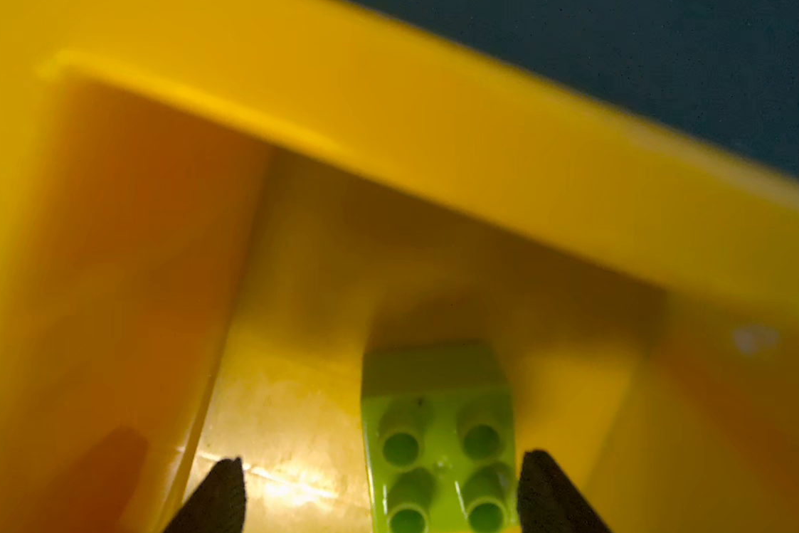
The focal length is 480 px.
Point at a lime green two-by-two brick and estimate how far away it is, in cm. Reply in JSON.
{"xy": [440, 443], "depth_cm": 9.8}
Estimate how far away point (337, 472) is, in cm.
12.4
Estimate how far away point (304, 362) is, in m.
0.119
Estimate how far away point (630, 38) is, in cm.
10.7
